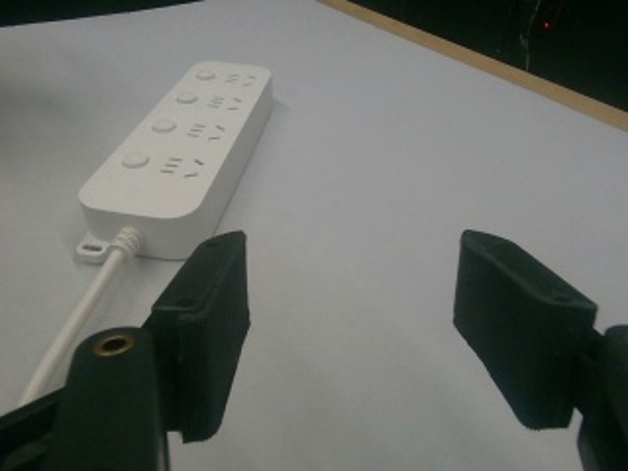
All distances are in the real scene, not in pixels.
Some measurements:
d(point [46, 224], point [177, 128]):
10.0 centimetres.
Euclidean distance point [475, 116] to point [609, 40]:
175.9 centimetres.
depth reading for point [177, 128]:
28.3 centimetres.
